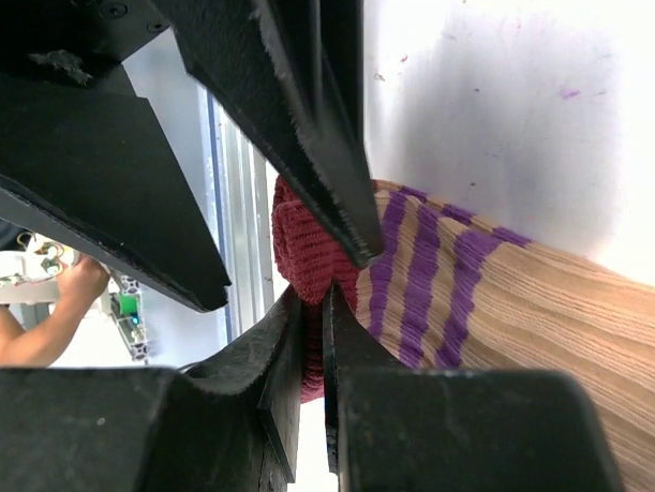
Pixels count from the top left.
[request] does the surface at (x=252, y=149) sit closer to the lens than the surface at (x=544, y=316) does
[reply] no
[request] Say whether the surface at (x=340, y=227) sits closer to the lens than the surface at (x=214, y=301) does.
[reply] yes
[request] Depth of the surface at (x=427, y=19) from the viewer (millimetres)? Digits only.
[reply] 145
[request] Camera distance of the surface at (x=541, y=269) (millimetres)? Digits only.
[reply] 117
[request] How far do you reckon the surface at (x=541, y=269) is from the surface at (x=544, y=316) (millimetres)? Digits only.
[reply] 13
